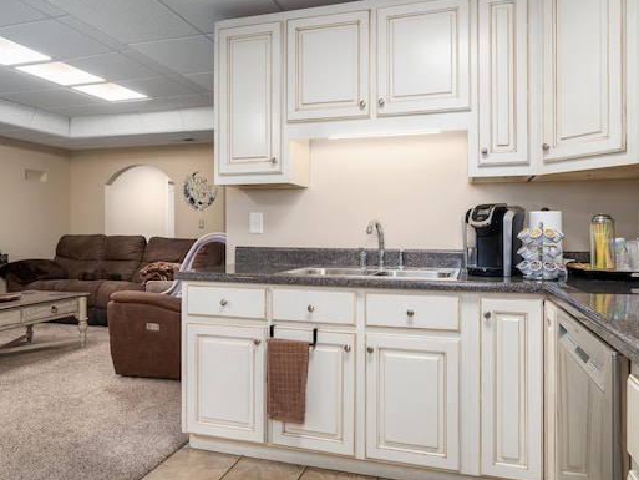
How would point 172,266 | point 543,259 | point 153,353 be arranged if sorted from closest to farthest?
point 543,259 < point 153,353 < point 172,266

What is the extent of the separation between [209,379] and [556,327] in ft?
5.03

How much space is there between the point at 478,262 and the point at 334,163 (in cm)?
105

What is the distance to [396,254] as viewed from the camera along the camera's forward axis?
2.38 m

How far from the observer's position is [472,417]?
1720mm

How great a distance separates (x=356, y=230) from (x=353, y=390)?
3.15ft

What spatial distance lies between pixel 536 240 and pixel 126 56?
3.29 metres

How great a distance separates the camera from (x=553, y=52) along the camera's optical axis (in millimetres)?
1849

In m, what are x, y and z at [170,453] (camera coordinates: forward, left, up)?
(2.17, 0.72, -1.04)

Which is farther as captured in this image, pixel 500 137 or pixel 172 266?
pixel 172 266

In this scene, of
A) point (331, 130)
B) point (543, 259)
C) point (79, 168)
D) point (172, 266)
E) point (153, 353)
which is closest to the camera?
point (543, 259)

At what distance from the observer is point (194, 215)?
6309 millimetres

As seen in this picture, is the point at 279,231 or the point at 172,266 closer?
the point at 279,231

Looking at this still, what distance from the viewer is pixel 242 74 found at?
2.39 m

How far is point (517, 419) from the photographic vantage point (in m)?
1.67

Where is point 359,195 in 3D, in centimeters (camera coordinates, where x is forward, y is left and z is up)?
(251, -23, 26)

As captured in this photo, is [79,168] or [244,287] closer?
[244,287]

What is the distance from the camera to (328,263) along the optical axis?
249 centimetres

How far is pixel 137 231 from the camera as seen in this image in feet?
26.1

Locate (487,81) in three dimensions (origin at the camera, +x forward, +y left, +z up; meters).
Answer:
(1.98, -0.79, 0.74)

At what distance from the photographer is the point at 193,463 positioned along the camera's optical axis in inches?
81.7

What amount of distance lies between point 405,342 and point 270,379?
63cm

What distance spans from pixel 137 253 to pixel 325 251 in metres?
4.24
